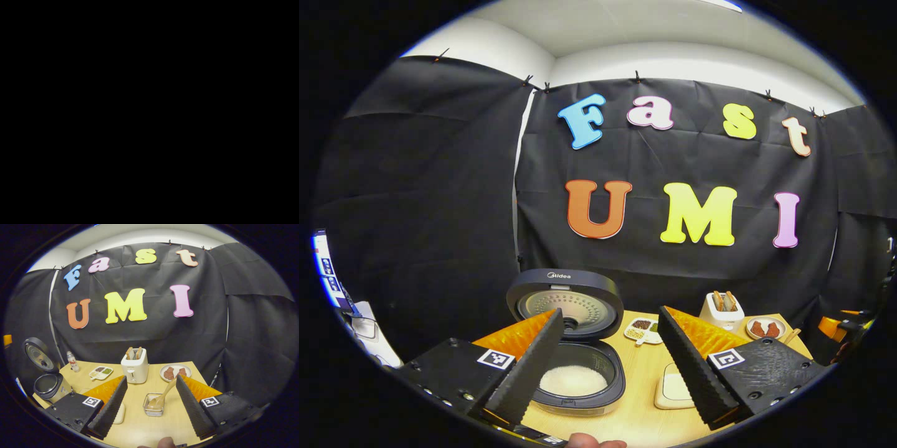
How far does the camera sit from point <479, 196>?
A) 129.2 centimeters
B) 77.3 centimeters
B
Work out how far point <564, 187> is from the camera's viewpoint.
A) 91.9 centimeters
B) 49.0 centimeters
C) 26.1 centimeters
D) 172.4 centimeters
A
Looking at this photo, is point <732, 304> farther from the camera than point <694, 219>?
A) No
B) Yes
A
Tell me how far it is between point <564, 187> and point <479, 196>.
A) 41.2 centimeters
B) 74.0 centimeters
A
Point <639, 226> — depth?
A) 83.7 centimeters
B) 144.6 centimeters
A
